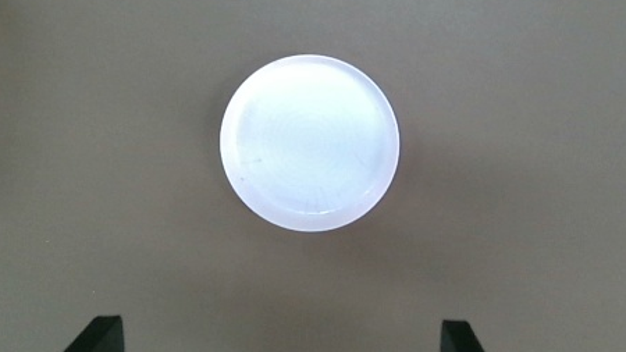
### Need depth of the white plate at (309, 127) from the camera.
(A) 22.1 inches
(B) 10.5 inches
(A)

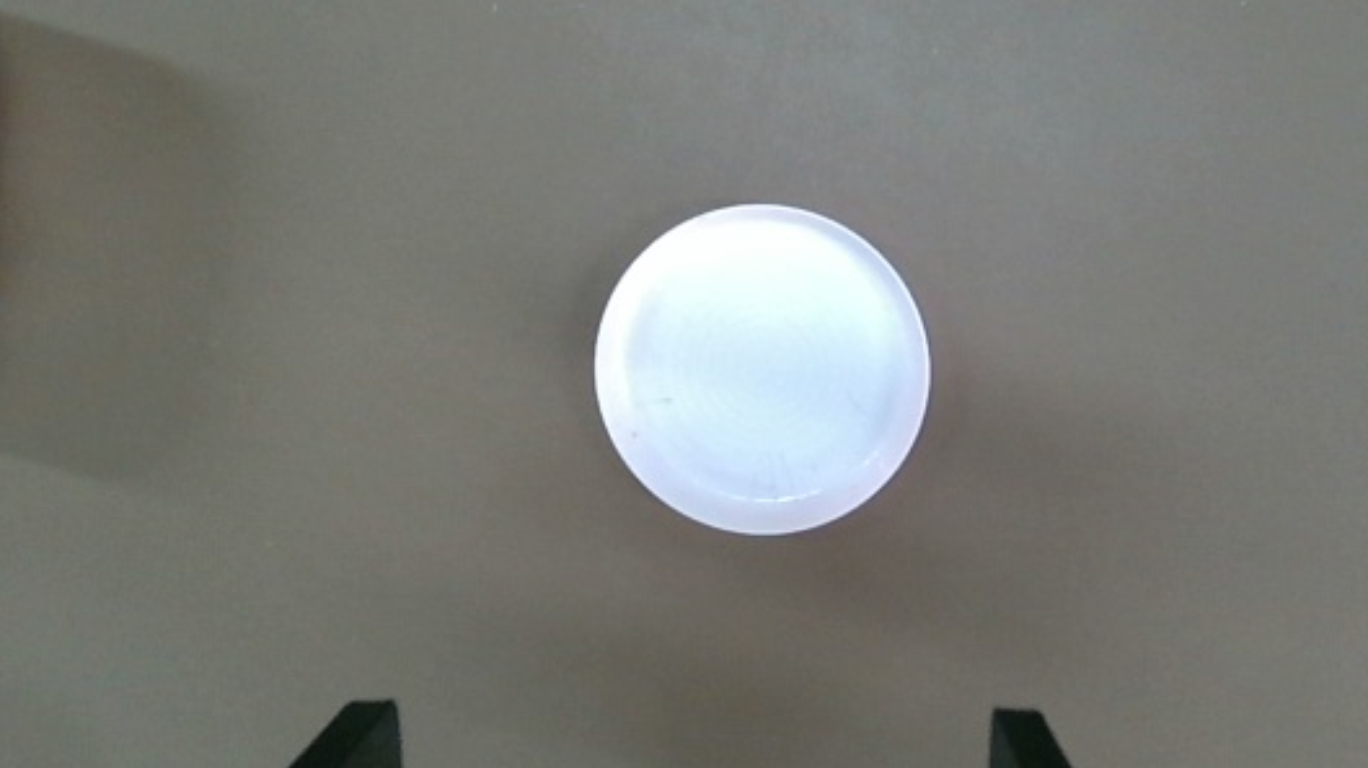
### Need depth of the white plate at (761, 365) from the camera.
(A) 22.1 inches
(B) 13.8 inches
(A)

